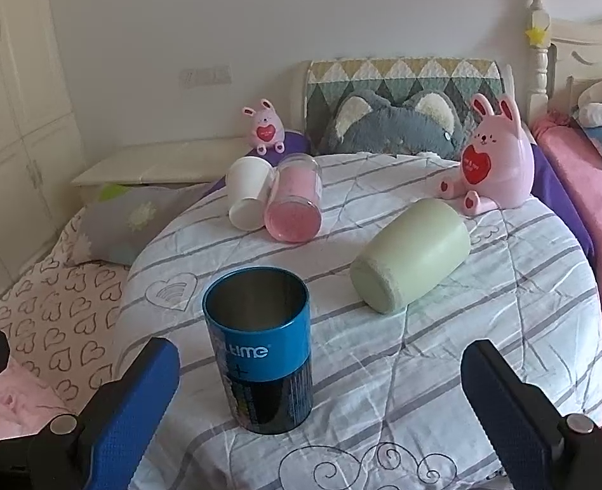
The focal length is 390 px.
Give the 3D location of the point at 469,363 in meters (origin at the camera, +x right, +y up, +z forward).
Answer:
(0.050, -0.035, 0.105)

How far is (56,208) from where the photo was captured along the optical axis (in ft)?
6.05

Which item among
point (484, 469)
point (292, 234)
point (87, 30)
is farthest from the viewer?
point (87, 30)

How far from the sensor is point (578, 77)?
1013mm

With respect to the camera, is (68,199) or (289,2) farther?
(68,199)

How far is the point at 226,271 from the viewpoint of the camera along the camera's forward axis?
440 millimetres

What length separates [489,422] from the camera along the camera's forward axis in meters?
0.09

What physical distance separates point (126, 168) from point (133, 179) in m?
0.18

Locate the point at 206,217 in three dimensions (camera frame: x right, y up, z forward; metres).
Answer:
(-0.135, 0.039, 0.549)

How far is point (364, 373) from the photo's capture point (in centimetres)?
29.6

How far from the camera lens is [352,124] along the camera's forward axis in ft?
3.71

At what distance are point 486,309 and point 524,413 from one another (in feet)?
0.93

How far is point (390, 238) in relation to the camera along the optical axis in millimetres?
346

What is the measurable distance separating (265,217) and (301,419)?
0.839ft

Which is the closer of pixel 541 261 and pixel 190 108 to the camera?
pixel 541 261

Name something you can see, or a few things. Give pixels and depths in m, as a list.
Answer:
- upright blue tin [262, 351]: 0.213 m
- bench [516, 313]: 0.317 m
- green cup [411, 262]: 0.330 m

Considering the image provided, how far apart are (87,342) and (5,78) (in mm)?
1430

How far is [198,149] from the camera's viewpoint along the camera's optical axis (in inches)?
63.70
